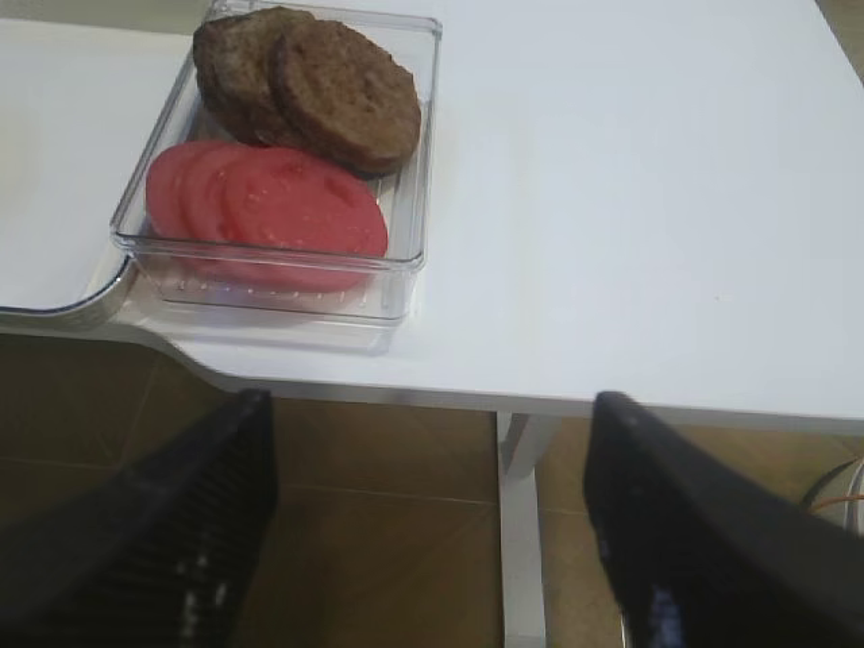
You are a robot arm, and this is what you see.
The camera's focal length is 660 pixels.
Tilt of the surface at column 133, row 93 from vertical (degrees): 90
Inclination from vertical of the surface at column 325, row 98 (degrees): 57
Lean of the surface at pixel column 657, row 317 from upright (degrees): 90
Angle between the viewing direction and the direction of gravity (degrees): 35
